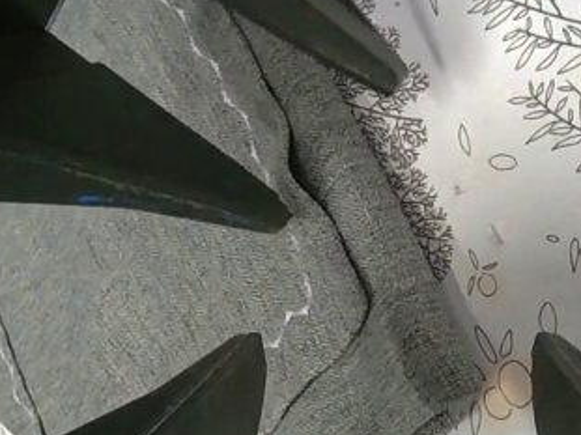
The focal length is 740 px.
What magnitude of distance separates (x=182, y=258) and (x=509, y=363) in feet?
0.419

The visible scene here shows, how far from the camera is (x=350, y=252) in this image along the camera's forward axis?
20.0cm

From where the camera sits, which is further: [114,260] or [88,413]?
[88,413]

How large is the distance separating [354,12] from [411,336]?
7.9cm

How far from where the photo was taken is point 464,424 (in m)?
0.178

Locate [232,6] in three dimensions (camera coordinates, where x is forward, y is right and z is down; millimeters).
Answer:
(141, -10, -39)

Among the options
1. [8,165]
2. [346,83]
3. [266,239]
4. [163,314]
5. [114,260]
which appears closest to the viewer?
[8,165]

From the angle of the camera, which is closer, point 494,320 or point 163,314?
point 494,320

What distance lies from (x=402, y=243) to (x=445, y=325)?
24 millimetres

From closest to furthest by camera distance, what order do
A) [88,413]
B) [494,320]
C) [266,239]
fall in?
[494,320] < [266,239] < [88,413]

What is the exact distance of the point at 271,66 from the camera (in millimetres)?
218

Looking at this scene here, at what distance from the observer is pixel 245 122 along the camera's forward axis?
231 mm

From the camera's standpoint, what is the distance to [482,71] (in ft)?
0.565

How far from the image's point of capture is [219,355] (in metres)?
0.131

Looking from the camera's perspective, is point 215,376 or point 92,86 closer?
point 215,376

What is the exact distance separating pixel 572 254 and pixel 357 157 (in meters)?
0.065

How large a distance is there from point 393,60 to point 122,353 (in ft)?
0.570

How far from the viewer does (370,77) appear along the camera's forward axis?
159 millimetres

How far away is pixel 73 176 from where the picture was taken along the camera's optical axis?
0.156m

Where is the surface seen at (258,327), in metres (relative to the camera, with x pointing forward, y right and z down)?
(0.229, -0.009, 0.034)

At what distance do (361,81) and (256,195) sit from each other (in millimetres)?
42

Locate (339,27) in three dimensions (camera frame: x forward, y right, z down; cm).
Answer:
(15.0, 1.0, -3.8)

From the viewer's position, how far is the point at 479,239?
0.174 meters
